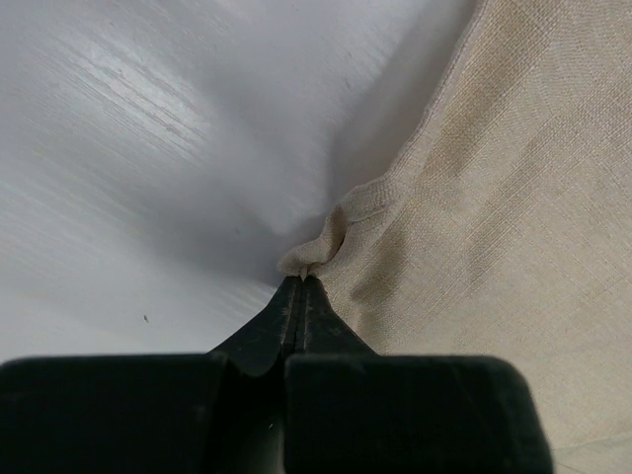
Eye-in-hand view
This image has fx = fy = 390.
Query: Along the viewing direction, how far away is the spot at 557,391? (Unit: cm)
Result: 21.0cm
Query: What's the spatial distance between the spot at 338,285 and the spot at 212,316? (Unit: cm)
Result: 5.2cm
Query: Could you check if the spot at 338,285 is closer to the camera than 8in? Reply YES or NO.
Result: YES
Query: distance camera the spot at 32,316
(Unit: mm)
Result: 145mm
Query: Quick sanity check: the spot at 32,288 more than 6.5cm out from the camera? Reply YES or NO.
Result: YES
